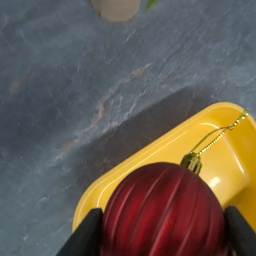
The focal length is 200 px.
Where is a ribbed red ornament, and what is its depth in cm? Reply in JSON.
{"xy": [163, 224], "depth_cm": 6.7}
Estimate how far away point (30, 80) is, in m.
0.269
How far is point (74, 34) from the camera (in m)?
0.293
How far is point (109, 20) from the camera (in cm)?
30.9
